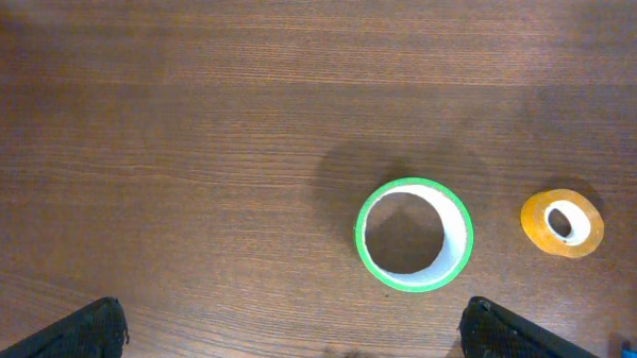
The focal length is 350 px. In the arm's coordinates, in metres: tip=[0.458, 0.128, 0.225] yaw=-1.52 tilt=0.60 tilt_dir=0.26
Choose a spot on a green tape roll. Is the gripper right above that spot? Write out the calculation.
Green tape roll: pixel (435, 276)
Where the gripper would land: (329, 260)
Offset right in the image ≈ 0.086 m
Offset up in the image ≈ -0.009 m
Image right, in the arm's axes = (cos(yaw), sin(yaw)) = (cos(-1.52), sin(-1.52)) = (0.051, -0.999)
Image up, in the arm's axes = (-sin(yaw), cos(yaw)) = (0.999, 0.051)
Move = offset right × image right + offset up × image up = 0.086 × (0.051, -0.999) + (-0.009) × (0.999, 0.051) = (-0.005, -0.086) m
Target = tip + move = (0.458, 0.128) + (-0.005, -0.086) = (0.453, 0.042) m
Distance to move = √((-0.005)² + (-0.086)²) = 0.086 m
Lined up (within 0.02 m)? 0.086 ≥ 0.02, so no
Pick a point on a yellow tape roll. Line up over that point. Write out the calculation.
Yellow tape roll: pixel (571, 245)
Where the gripper would land: (329, 260)
Offset right in the image ≈ 0.201 m
Offset up in the image ≈ 0.016 m
Image right, in the arm's axes = (cos(yaw), sin(yaw)) = (cos(-1.52), sin(-1.52)) = (0.051, -0.999)
Image up, in the arm's axes = (-sin(yaw), cos(yaw)) = (0.999, 0.051)
Move = offset right × image right + offset up × image up = 0.201 × (0.051, -0.999) + 0.016 × (0.999, 0.051) = (0.026, -0.200) m
Target = tip + move = (0.458, 0.128) + (0.026, -0.200) = (0.484, -0.072) m
Distance to move = √(0.026² + (-0.200)²) = 0.202 m
Lined up before the move (within 0.02 m)? 0.202 ≥ 0.02, so no
